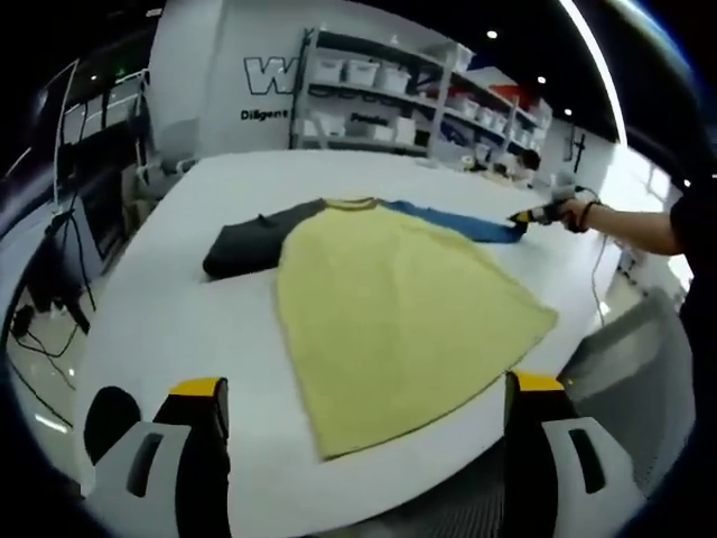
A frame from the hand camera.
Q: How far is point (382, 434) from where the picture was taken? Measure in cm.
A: 14.6
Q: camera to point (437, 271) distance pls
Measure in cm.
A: 33.0
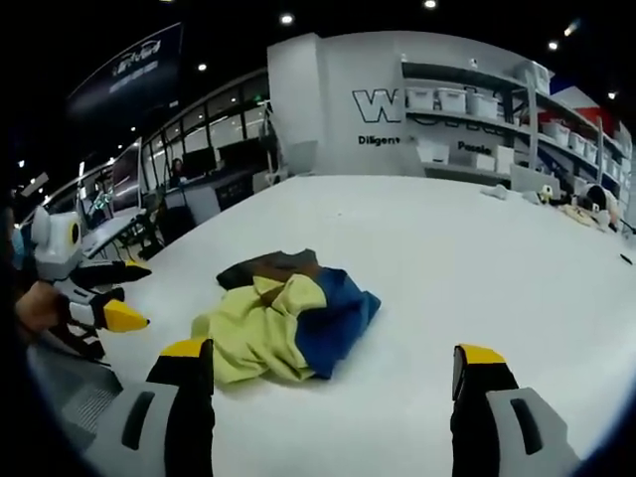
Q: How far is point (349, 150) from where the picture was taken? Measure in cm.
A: 251.6
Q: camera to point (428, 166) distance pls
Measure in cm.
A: 177.1
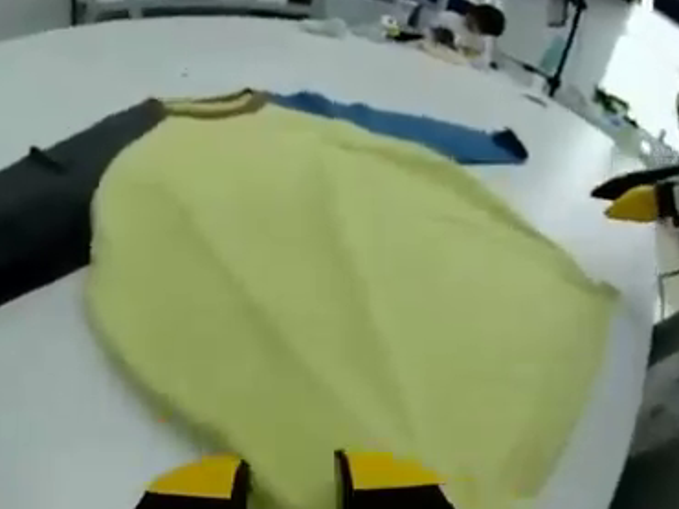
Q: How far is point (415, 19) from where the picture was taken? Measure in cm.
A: 300.8
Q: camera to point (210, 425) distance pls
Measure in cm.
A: 13.4
